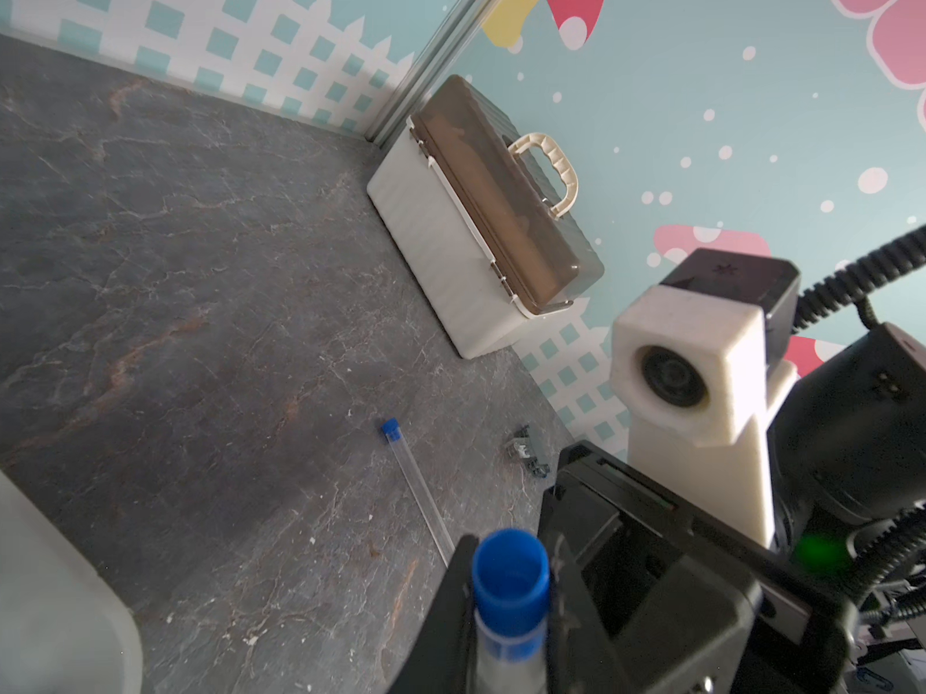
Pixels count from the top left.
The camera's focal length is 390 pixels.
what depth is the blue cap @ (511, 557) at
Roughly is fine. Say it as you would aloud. Three inches.
